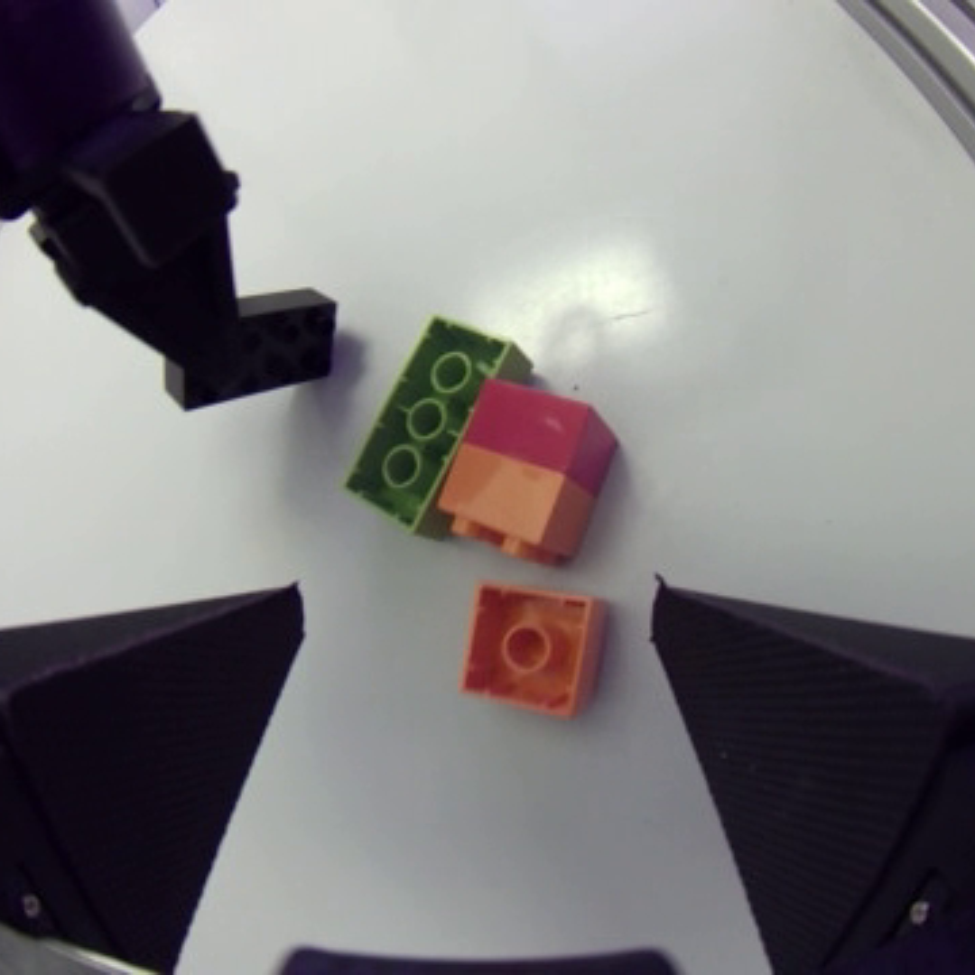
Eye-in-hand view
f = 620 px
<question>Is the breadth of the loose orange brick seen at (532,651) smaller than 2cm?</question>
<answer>no</answer>
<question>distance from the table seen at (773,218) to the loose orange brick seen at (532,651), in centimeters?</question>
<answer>The distance is about 15.3cm.</answer>
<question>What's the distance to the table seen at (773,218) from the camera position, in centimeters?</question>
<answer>It's 17.4cm away.</answer>
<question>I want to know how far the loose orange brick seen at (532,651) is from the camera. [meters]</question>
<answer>The depth is 0.155m.</answer>
